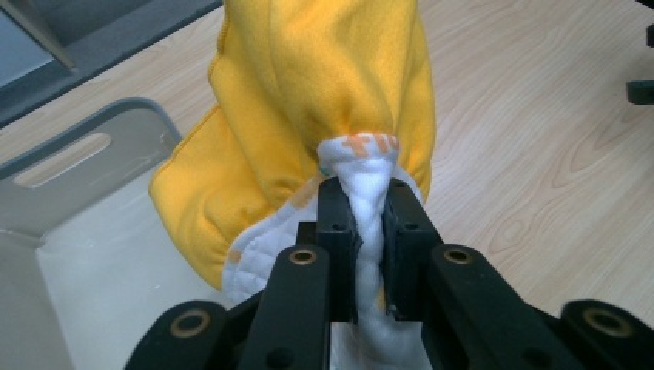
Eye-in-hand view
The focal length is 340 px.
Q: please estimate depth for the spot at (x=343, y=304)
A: 8.1 cm
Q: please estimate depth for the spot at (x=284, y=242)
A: 12.4 cm
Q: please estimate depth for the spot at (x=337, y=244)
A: 7.8 cm
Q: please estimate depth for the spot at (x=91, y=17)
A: 136.7 cm
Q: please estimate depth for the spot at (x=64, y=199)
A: 32.2 cm
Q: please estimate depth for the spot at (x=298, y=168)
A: 12.3 cm
